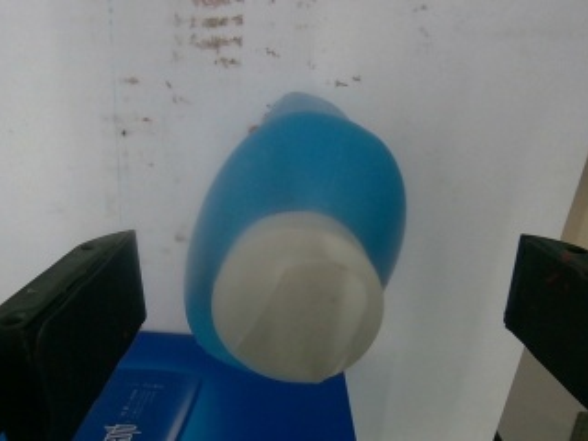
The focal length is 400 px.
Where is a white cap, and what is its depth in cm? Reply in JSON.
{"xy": [298, 289], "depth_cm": 6.6}
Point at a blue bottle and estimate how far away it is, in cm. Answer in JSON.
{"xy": [300, 226], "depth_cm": 7.5}
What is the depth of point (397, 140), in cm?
26.2
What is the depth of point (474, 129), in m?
0.262
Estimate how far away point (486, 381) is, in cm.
31.9
